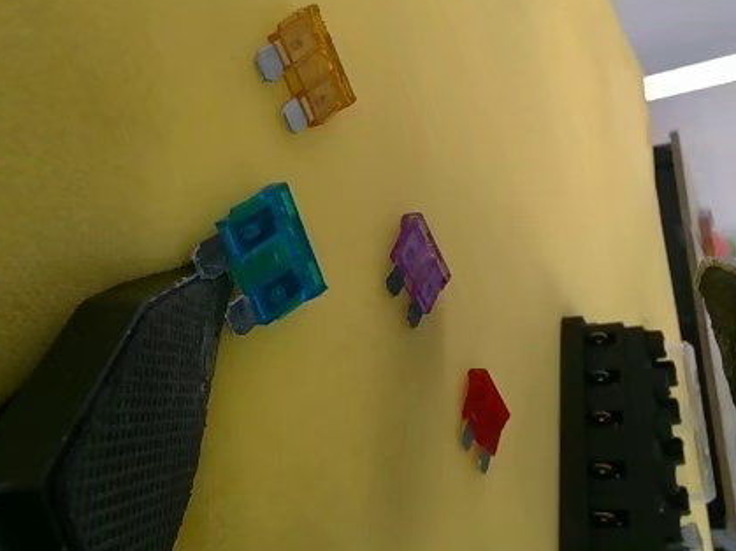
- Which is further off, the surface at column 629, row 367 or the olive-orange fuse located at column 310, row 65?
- the surface at column 629, row 367
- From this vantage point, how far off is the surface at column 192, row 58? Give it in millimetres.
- 99 millimetres
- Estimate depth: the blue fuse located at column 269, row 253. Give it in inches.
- 3.9 inches
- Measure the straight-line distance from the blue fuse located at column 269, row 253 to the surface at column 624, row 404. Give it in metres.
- 0.169 metres
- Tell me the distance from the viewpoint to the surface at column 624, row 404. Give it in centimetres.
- 22.8 centimetres
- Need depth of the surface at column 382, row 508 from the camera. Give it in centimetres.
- 12.4 centimetres
